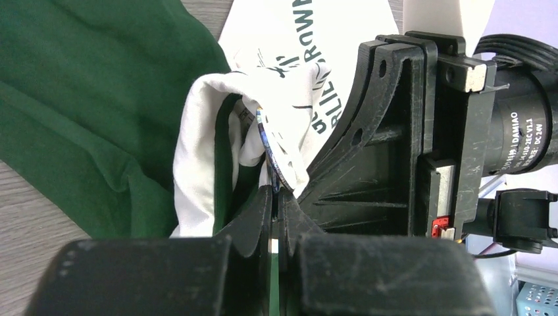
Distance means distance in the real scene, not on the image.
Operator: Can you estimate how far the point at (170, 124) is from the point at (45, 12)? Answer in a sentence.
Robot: The distance is about 102 millimeters.
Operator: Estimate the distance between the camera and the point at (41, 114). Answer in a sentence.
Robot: It's 166 millimeters away.
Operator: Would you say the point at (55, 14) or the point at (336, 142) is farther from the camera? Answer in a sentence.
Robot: The point at (55, 14) lies farther out.
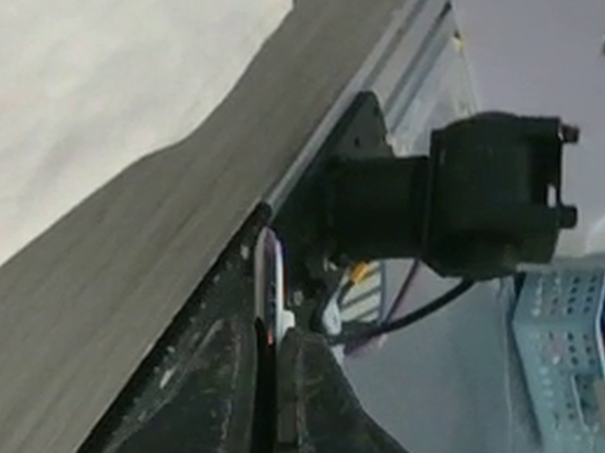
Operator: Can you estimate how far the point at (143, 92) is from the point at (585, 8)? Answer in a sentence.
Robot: The distance is about 484 millimeters.
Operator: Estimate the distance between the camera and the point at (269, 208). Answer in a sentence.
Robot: It's 566 millimeters away.
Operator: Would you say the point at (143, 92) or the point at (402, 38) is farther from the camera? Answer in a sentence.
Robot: The point at (402, 38) lies farther out.
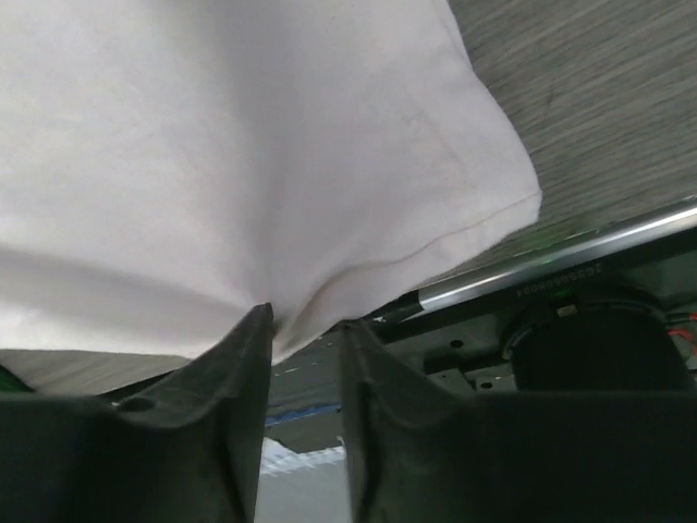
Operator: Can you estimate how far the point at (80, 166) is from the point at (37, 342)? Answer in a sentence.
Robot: The distance is about 106 millimeters.
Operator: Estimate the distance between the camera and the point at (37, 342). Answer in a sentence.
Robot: It's 230 millimeters away.
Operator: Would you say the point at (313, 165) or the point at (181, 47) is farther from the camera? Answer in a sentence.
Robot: The point at (313, 165) lies farther out.
